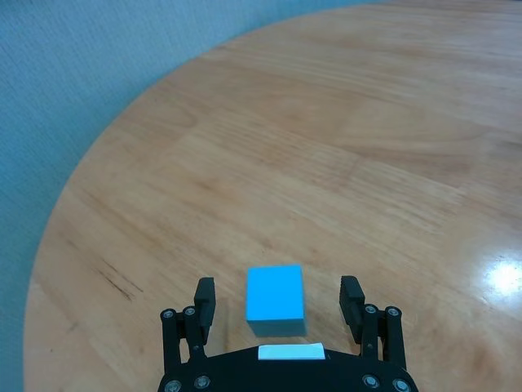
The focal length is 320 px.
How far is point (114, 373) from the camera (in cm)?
18.8
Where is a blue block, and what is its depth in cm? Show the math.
Position in the image: (274, 287)
Endpoints: (274, 266), (276, 336)
Apparent size = sqrt((276 - 274)^2 + (336 - 266)^2) = 70 px
True size: about 3.9 cm
Depth = focal length * true size / apparent size = 320 * 3.9 / 70 = 17.8 cm
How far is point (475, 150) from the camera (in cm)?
24.6
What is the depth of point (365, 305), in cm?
14.5
